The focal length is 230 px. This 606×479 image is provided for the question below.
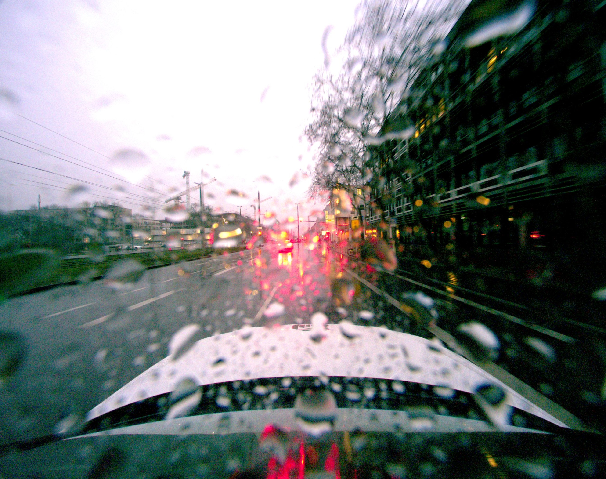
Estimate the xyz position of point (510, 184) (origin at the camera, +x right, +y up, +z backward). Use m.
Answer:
(14.05, 3.65, -15.63)

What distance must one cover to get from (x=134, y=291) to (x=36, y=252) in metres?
59.2

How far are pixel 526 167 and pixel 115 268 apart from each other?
24123 millimetres

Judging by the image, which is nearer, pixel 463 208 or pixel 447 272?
pixel 447 272

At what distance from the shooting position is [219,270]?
11.1 meters

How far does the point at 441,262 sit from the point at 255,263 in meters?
42.6

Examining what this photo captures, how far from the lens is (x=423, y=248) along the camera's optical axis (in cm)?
1899

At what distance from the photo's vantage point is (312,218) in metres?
51.4

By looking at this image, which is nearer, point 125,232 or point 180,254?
point 180,254

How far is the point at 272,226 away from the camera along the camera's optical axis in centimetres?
5127

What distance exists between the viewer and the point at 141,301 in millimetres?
5803

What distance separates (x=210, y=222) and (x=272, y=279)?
64.0 ft

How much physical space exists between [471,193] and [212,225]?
82.2 ft

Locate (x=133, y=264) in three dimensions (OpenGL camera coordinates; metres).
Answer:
(-11.13, -1.66, -14.53)

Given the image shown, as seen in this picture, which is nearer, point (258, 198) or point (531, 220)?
point (531, 220)

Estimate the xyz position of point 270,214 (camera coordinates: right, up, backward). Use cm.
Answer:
(-821, 522, -5107)

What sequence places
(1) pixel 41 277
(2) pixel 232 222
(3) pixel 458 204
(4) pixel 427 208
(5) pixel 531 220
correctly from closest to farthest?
(1) pixel 41 277 < (5) pixel 531 220 < (3) pixel 458 204 < (4) pixel 427 208 < (2) pixel 232 222

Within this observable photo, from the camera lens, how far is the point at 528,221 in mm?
14621

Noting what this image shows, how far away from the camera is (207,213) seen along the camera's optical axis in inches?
991

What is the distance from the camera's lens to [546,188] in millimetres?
12568

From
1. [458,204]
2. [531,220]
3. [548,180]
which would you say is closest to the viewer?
[548,180]

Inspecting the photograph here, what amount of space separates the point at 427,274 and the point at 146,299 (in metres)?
9.60

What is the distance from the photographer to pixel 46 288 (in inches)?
295
